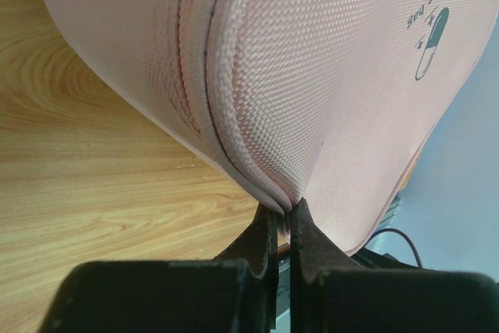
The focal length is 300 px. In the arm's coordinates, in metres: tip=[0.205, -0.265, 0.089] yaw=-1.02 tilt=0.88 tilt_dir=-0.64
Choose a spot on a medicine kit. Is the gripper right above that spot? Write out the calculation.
Medicine kit: pixel (321, 90)
Where the gripper would land: (189, 146)
Error right in the picture ≈ 0.003 m
Error up in the picture ≈ 0.060 m
Picture right, in the arm's axes = (cos(yaw), sin(yaw)) = (cos(-1.02), sin(-1.02)) = (0.523, -0.852)
Picture up, in the arm's axes = (-sin(yaw), cos(yaw)) = (0.852, 0.523)
Move = error right × picture right + error up × picture up = 0.003 × (0.523, -0.852) + 0.060 × (0.852, 0.523) = (0.053, 0.029) m
Goal = tip + move = (0.205, -0.265) + (0.053, 0.029) = (0.258, -0.236) m
Distance to move = √(0.053² + 0.029²) = 0.060 m
Lined up (within 0.02 m)? 0.060 ≥ 0.02, so no
